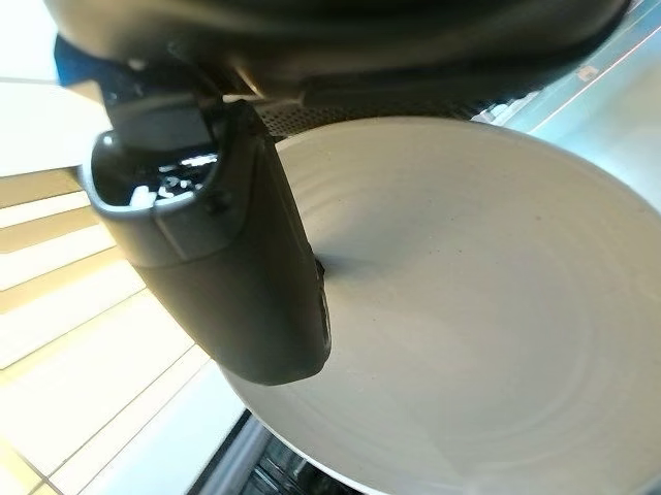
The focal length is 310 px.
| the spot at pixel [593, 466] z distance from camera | 11.1 cm |
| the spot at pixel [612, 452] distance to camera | 10.6 cm |
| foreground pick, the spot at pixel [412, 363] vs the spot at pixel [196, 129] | the spot at pixel [196, 129] |
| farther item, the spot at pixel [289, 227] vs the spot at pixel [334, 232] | the spot at pixel [334, 232] |
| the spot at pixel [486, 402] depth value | 13.1 cm |
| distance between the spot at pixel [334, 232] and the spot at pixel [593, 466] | 12.6 cm |
